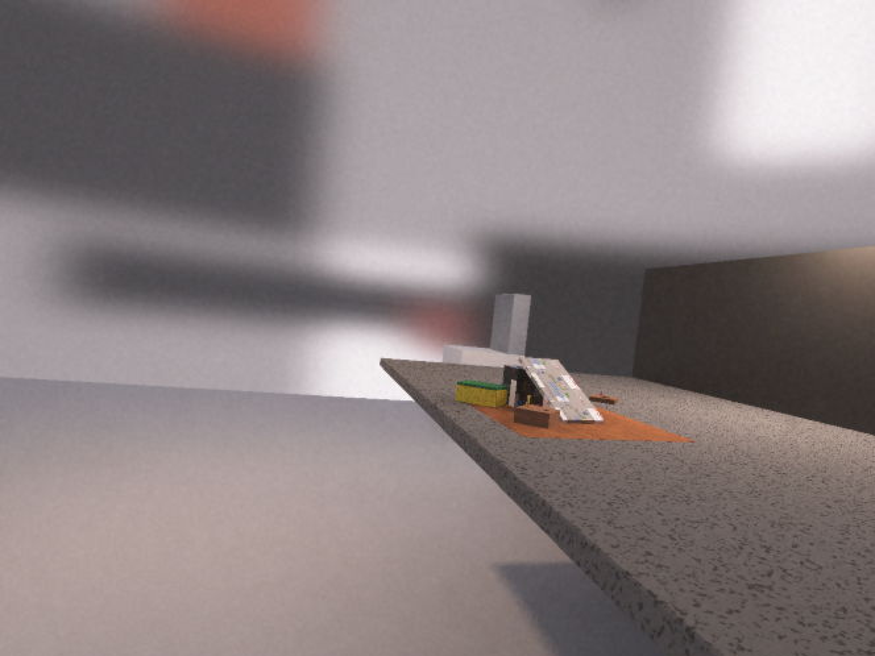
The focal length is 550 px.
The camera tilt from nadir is 89 degrees.
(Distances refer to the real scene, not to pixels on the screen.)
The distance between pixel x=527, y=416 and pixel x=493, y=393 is 15 centimeters.
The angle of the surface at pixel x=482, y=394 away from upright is 1 degree.
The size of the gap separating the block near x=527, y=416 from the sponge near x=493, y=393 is 10 centimeters.
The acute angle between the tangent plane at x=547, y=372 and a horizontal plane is 27 degrees.
